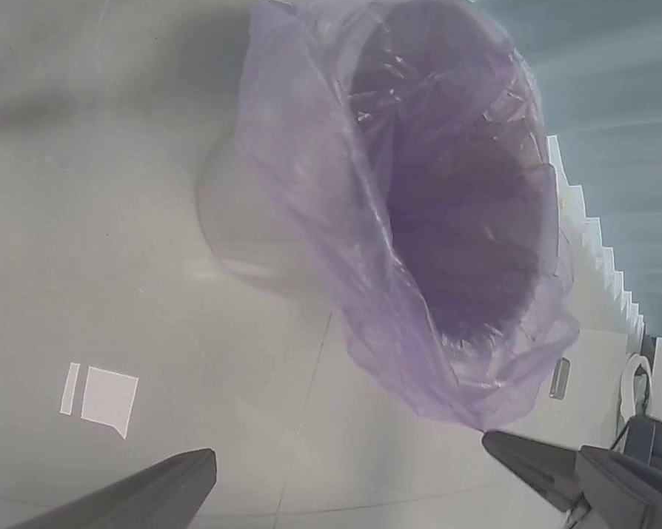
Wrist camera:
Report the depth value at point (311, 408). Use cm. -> ~43.0 cm
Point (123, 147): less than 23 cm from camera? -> No
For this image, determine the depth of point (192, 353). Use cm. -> ~35.0 cm
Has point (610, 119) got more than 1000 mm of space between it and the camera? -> No
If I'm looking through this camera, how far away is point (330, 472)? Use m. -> ~0.445 m
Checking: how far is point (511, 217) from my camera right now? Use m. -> ~0.291 m
